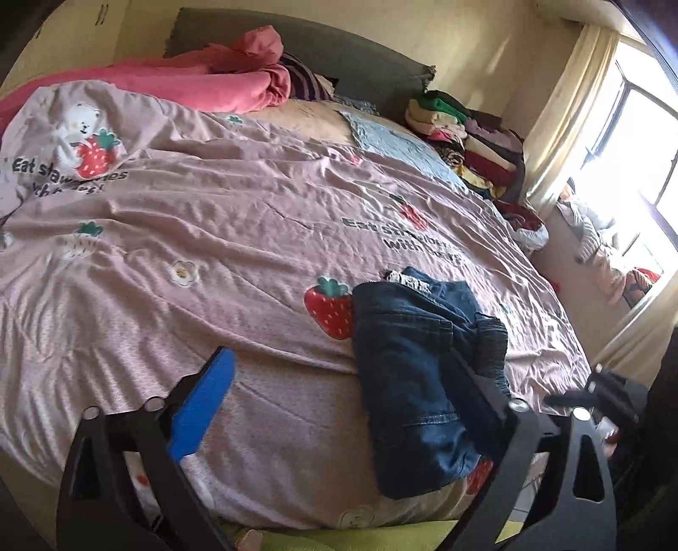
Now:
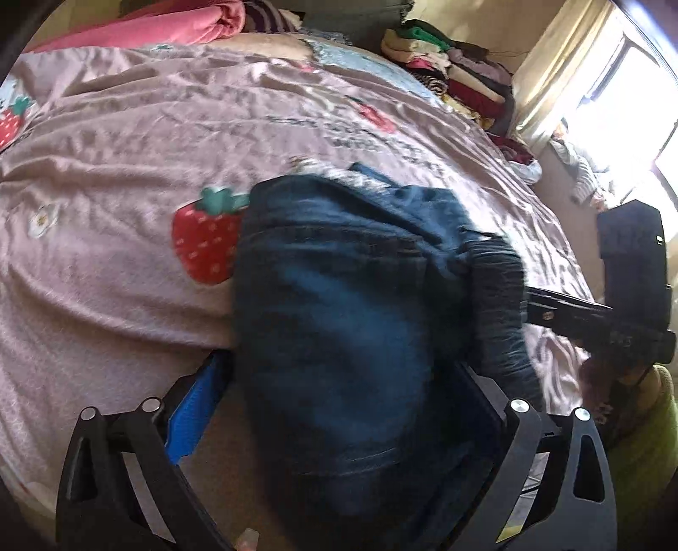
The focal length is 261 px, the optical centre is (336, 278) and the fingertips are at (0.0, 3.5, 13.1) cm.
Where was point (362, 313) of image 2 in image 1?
[426, 358]
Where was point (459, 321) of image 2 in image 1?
[468, 364]
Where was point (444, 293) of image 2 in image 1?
[463, 352]
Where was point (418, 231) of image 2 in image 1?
[450, 317]
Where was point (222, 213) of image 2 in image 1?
[334, 296]
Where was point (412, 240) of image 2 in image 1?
[447, 323]
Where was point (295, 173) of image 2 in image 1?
[386, 281]
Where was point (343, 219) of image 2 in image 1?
[415, 311]
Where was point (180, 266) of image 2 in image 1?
[319, 328]
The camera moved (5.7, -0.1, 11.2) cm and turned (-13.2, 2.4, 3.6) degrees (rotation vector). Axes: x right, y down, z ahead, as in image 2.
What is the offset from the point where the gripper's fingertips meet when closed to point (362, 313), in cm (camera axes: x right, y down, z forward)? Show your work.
Match in image 1: (426, 358)
Lens distortion: too large to triangulate
Depth ≈ 9.9 cm
Right of the camera = (x - centre x) × depth / focal length = (362 - 336) × 9.9 / 261 = 1.0 cm
Down from the camera = (y - centre y) × depth / focal length = (313 - 278) × 9.9 / 261 = 1.3 cm
From the fingertips = (right, down, depth) - fingertips = (1.0, 1.3, 9.9) - (0.0, 3.5, 13.1) = (1.0, -2.2, -3.2) cm
Between the fingers? no
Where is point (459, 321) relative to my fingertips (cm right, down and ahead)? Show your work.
Match in image 1: (468, 364)
Lens distortion: too large to triangulate
Depth ≈ 11.1 cm
Right of the camera ≈ 5.8 cm
Down from the camera ≈ 2.0 cm
From the fingertips = (right, down, depth) - fingertips = (5.8, 2.0, 11.1) - (0.0, 3.5, 13.1) = (5.8, -1.5, -2.0) cm
Between the fingers? no
